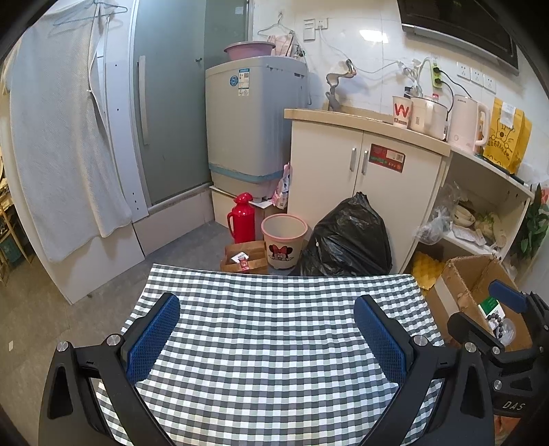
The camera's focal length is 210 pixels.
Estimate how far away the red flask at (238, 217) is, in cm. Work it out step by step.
Real size ≈ 15.5 cm
Edge pixels: (226, 218), (254, 217)
Apparent size = √((254 - 226)² + (218 - 217)²) = 28 px
Depth = focal length · real size / apparent size = 210 · 15.5 / 28 = 116.2 cm
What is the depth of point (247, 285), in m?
0.392
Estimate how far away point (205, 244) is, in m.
1.328
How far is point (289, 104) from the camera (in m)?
0.968
